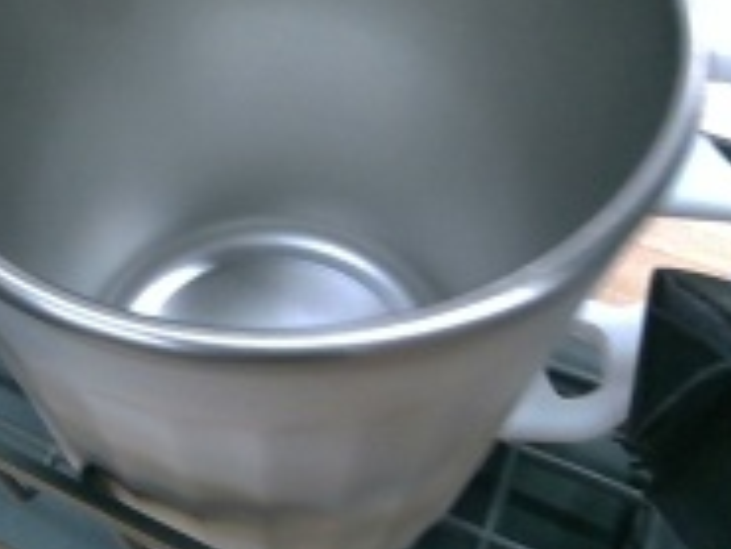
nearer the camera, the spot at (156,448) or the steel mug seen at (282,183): The spot at (156,448)
